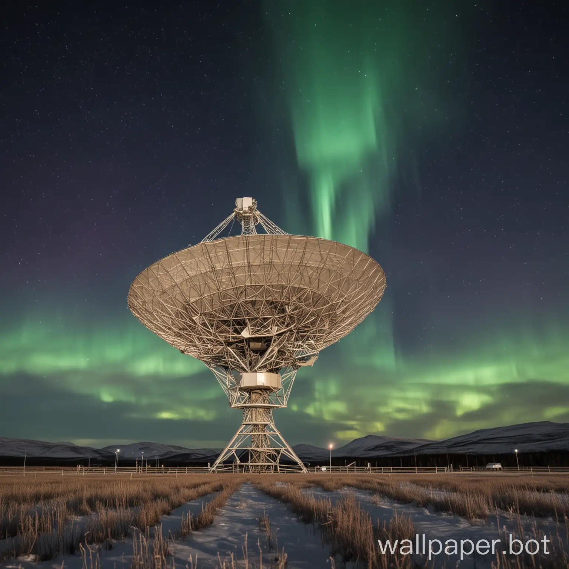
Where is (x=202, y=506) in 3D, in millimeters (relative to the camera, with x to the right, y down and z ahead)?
(-1779, 4836, 9766)

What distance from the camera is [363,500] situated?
1209cm

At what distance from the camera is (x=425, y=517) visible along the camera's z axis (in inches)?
345

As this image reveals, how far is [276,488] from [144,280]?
63.5 feet

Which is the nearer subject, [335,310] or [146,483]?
[146,483]

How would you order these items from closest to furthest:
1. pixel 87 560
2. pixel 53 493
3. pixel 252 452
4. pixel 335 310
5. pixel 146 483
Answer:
pixel 87 560
pixel 53 493
pixel 146 483
pixel 335 310
pixel 252 452

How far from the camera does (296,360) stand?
36406mm

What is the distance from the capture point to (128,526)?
6.77m

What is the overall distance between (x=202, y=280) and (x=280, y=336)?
7.55 meters

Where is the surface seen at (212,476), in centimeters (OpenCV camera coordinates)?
(-477, 1269, 2969)

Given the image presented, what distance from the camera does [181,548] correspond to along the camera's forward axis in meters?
5.43

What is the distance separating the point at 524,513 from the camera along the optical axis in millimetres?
9023

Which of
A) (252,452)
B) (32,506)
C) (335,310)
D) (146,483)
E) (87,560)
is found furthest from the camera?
(252,452)

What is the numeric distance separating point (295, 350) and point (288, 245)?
9.67 m

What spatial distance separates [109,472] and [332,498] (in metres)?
39.4

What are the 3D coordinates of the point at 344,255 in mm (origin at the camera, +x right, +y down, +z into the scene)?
(3859, -1888, 28750)

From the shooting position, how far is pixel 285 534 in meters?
6.66

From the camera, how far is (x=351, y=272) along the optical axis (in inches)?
1178

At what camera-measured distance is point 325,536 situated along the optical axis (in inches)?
238

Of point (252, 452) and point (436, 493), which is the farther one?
point (252, 452)

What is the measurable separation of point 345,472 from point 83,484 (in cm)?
3105

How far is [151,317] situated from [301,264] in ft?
39.4

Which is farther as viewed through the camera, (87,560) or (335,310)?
(335,310)
